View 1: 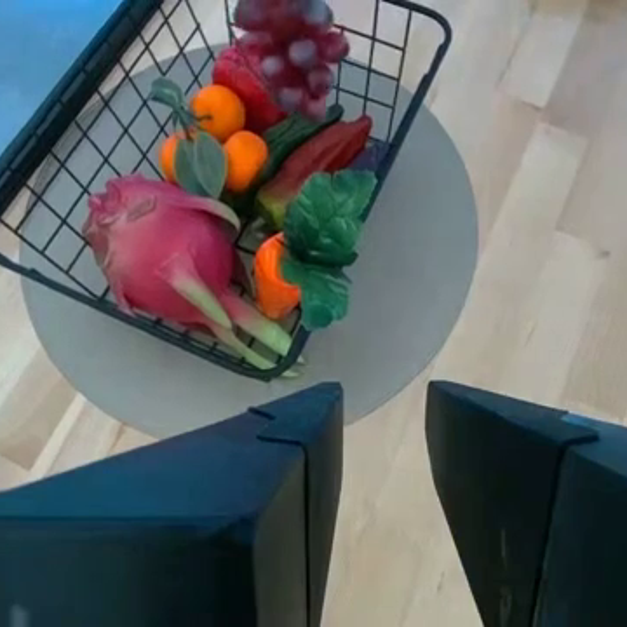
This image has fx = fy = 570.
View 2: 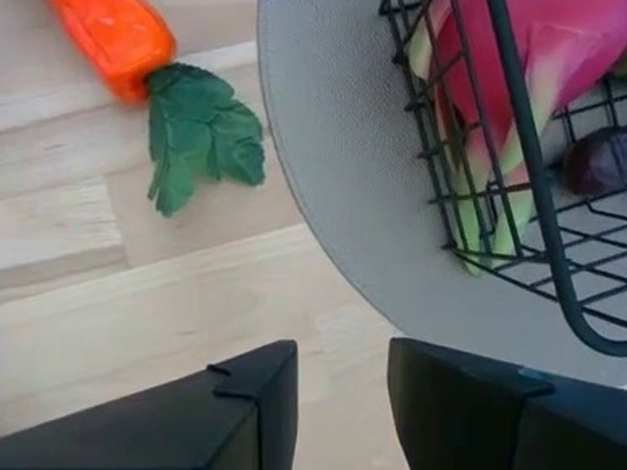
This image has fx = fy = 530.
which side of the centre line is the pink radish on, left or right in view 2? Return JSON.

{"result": "right"}

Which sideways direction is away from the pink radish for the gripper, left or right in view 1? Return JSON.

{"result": "right"}

